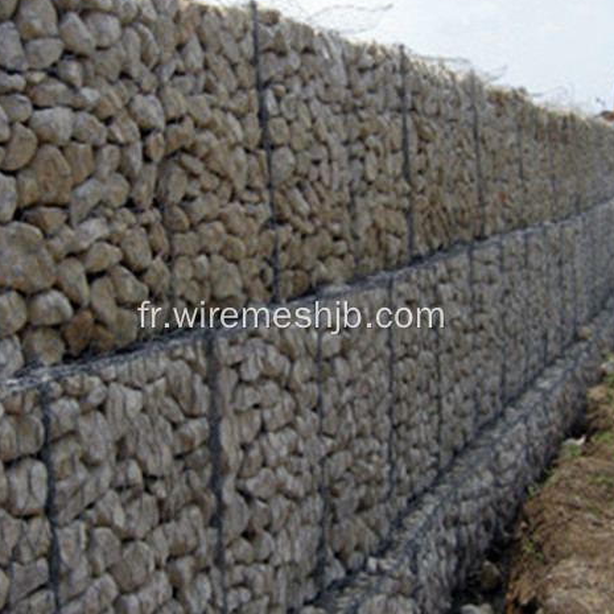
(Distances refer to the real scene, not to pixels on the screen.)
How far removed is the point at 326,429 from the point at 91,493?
249cm

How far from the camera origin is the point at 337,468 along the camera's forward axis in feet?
21.4

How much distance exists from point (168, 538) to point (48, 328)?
47.9 inches

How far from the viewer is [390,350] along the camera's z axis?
7.49 meters

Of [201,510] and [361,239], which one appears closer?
[201,510]

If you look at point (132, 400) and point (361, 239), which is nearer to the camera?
point (132, 400)

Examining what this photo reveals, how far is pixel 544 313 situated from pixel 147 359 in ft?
30.9

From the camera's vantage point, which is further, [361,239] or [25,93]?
[361,239]

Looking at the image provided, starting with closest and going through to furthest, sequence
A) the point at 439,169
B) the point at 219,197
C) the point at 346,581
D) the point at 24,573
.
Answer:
the point at 24,573 → the point at 219,197 → the point at 346,581 → the point at 439,169

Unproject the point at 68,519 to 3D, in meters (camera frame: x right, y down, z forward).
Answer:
(-0.94, 0.84, 3.93)

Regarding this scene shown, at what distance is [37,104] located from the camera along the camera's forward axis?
3943 mm

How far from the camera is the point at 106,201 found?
169 inches

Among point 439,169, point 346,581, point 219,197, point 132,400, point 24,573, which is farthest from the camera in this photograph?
point 439,169

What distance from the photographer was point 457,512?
8.67 meters

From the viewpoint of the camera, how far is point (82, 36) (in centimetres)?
409

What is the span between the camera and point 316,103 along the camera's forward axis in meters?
6.45

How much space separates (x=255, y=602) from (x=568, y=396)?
849 cm

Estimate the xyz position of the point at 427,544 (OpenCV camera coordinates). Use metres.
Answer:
(0.92, 1.83, 7.74)

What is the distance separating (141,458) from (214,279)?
1.21 m

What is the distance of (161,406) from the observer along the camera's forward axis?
459 centimetres

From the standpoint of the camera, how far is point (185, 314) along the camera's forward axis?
197 inches

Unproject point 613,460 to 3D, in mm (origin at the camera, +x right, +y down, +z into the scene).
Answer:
(3090, 1546, 10184)

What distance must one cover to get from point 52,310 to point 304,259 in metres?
2.61
